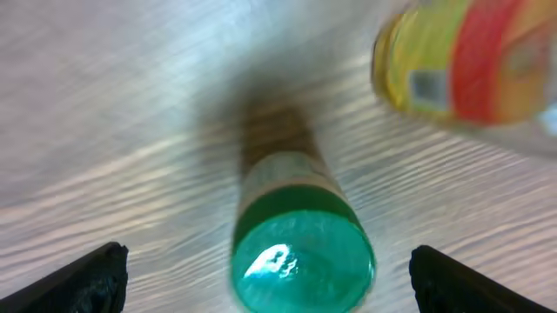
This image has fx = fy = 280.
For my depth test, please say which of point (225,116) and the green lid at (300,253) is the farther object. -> Point (225,116).
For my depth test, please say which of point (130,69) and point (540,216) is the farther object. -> Point (540,216).
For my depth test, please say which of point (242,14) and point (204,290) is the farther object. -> Point (204,290).
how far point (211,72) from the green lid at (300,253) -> About 12.0 centimetres.
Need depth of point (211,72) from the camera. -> About 17.5 centimetres.
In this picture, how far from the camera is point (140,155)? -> About 18.9 centimetres.
